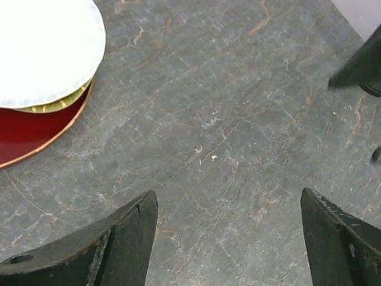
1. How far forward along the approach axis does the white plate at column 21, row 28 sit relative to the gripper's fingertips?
0.300 m
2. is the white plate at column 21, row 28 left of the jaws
Yes
